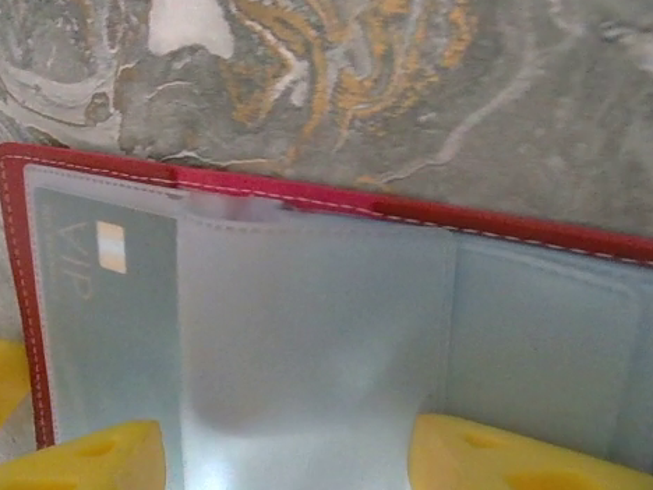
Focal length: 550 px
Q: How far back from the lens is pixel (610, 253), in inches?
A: approx. 3.1 inches
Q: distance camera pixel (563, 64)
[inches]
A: approx. 3.0 inches
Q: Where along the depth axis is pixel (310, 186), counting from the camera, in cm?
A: approx. 9.7 centimeters
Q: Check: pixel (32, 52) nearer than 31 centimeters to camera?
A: yes
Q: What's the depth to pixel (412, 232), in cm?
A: approx. 9.1 centimeters
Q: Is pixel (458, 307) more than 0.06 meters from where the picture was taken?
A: yes
